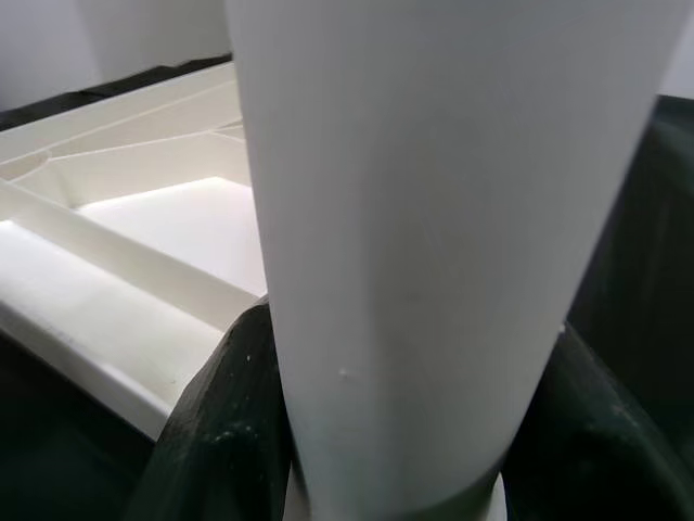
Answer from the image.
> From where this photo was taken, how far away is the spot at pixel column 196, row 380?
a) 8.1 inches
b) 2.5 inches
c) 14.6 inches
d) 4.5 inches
b) 2.5 inches
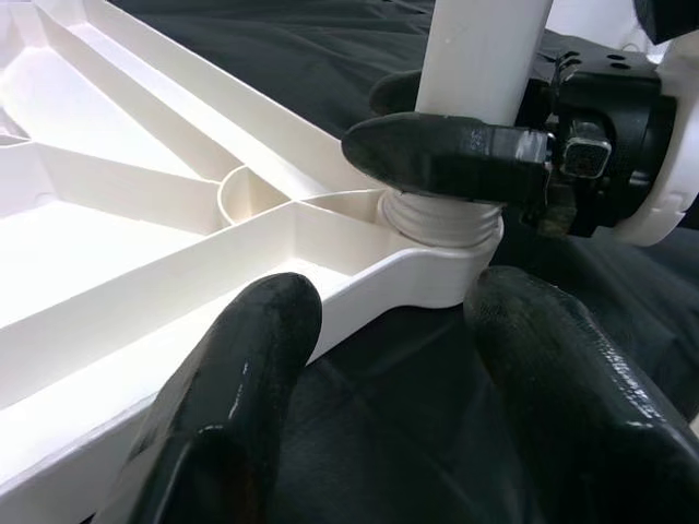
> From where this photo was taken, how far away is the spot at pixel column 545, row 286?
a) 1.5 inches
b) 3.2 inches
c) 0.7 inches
b) 3.2 inches
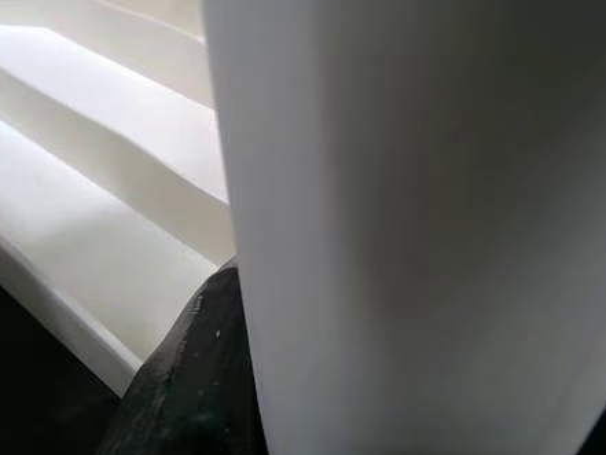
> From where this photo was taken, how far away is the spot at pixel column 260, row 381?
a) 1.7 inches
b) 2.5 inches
b) 2.5 inches
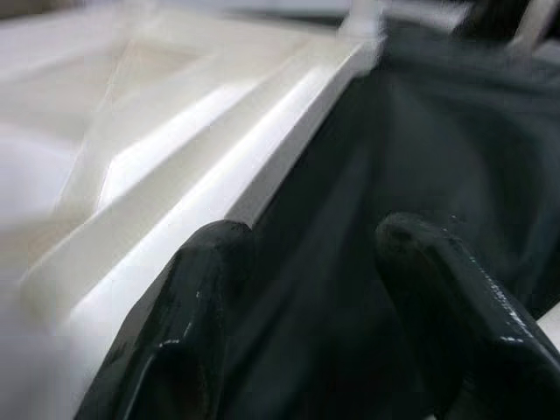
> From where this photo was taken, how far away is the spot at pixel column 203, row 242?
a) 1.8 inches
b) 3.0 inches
b) 3.0 inches
